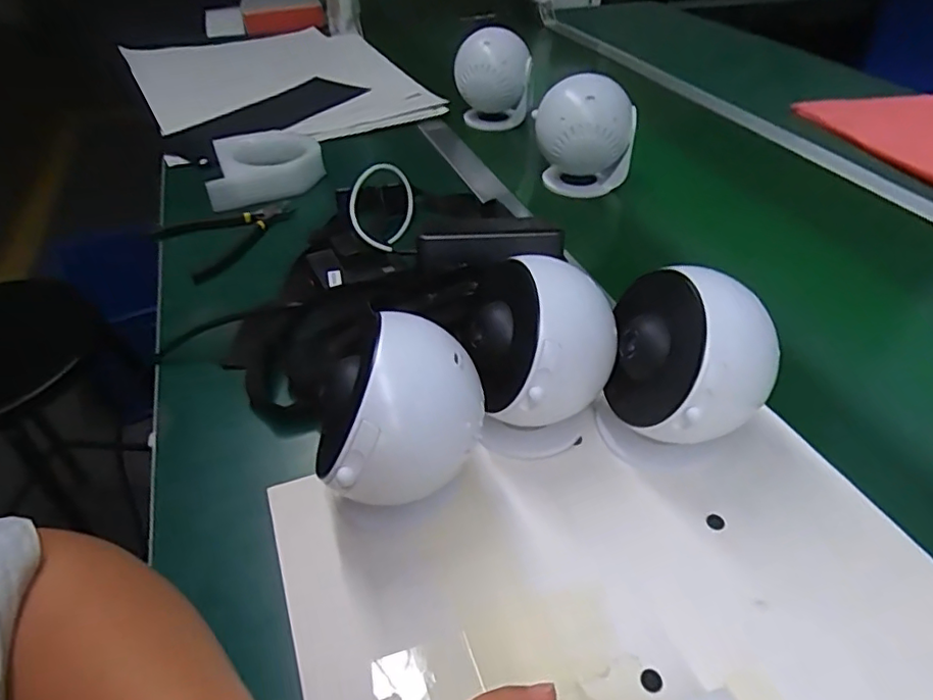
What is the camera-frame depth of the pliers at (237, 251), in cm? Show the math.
Edge pixels: (152, 239), (294, 211)
True size across the line of sight: about 15.3 cm
Size in pixels = sqrt((294 - 152)^2 + (239 - 211)^2) = 145 px
Focal length: about 600 px
Depth = focal length * true size / size in pixels = 600 * 15.3 / 145 = 63.3 cm
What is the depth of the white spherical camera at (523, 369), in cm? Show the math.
Edge pixels: (533, 254), (533, 458)
True size across the line of sight: about 13.2 cm
Size in pixels = 458 - 254 = 204 px
Depth = focal length * true size / size in pixels = 600 * 13.2 / 204 = 38.8 cm
